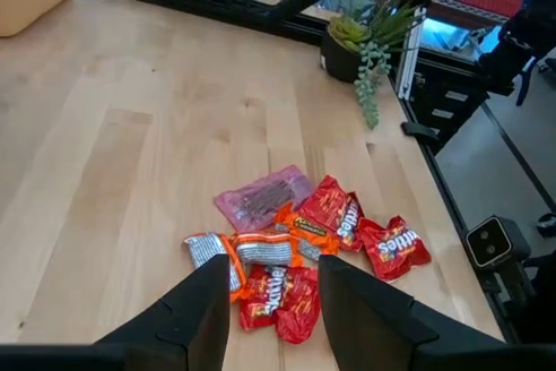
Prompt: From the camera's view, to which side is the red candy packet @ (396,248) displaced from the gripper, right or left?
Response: Right

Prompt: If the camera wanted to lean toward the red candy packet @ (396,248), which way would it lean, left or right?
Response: Right

